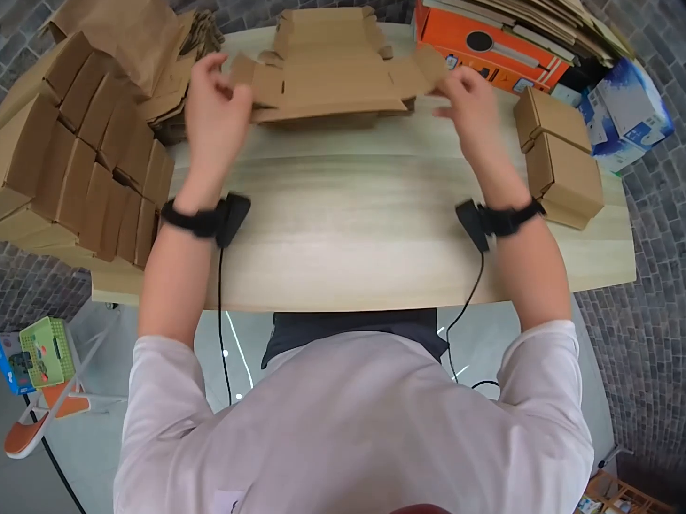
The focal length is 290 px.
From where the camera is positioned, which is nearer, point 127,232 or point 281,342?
point 127,232

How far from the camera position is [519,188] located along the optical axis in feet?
0.912

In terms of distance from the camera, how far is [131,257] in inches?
12.60

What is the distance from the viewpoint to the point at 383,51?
14.29 inches

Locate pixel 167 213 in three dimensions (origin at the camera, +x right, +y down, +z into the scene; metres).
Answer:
(-0.193, -0.049, 0.276)

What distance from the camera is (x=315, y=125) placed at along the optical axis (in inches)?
16.64

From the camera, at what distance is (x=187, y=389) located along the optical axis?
0.810 feet

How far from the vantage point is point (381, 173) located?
43.1 cm

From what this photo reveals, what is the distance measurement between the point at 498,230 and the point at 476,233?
0.115ft

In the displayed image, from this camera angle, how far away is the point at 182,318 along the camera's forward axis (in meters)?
0.294

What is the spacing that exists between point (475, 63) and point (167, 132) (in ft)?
1.903

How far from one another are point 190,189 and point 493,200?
33.7 cm

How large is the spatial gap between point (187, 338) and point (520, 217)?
0.433m

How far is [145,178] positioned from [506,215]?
1.622ft

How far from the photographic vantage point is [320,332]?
50.6 cm

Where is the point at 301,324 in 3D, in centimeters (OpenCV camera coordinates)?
(-7.5, 12.7, 52.8)

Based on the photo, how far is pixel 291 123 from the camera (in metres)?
0.420

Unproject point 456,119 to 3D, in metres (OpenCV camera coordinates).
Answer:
(0.130, -0.152, 0.281)

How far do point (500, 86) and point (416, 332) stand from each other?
526 mm

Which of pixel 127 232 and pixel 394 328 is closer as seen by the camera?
pixel 127 232
